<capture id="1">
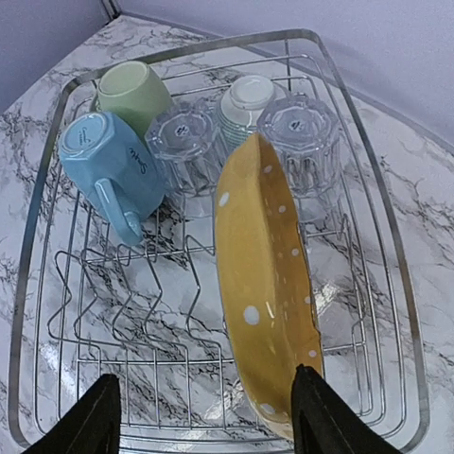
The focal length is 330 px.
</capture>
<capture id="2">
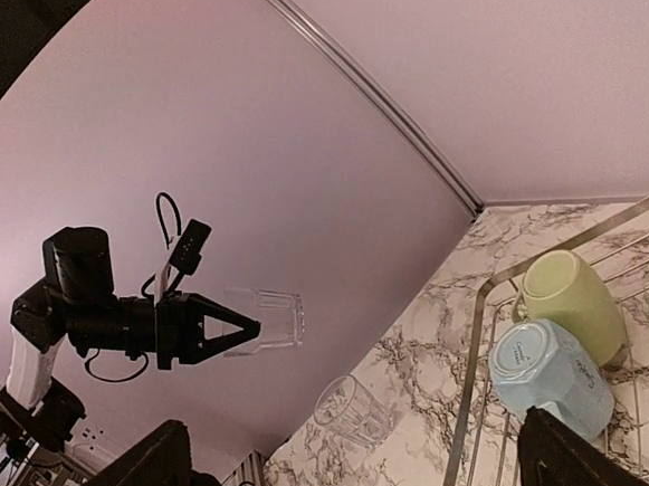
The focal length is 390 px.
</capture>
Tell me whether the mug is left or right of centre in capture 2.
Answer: Right
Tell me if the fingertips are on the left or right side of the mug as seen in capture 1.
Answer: Right
